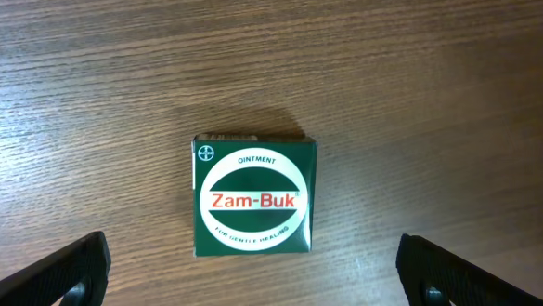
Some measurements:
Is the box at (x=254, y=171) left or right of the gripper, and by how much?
left by 0.3 centimetres
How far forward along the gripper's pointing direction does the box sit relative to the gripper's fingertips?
~6.2 centimetres
